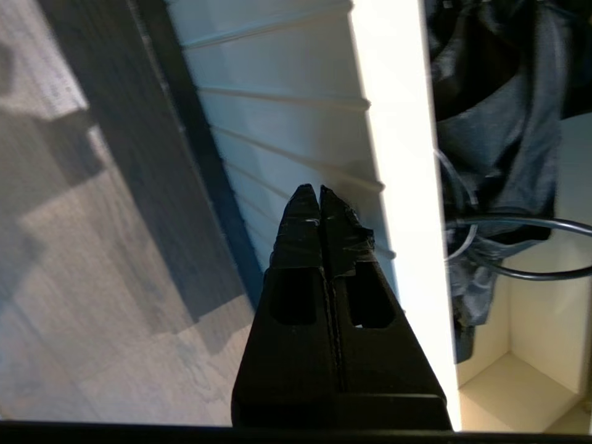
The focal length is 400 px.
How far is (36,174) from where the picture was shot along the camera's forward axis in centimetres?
40.8

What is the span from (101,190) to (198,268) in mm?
162

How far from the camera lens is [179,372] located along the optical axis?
1.859ft

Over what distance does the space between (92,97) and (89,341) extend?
0.300m

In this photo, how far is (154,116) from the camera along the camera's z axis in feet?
1.471

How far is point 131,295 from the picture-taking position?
49.8cm

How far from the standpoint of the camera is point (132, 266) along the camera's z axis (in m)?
0.488

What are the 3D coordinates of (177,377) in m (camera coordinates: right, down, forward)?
(-0.174, 0.228, 0.568)

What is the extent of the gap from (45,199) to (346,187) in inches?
16.32

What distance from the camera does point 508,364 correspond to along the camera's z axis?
388mm

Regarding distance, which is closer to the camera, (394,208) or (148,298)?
(394,208)

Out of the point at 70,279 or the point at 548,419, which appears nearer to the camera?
the point at 548,419

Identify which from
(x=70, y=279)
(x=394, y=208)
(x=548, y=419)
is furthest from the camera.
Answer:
(x=70, y=279)

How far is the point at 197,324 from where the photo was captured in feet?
1.833

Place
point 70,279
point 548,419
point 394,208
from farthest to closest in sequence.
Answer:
point 70,279, point 548,419, point 394,208

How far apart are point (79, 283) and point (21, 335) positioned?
86 mm

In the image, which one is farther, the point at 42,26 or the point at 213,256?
the point at 213,256

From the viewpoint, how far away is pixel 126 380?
1.733 feet

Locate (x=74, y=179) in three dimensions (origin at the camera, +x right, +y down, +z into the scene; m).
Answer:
(-0.247, -0.047, 0.428)

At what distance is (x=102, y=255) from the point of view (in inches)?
18.33

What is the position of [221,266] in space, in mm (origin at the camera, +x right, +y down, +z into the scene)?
(-105, 62, 550)

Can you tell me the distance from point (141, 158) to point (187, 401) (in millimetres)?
372
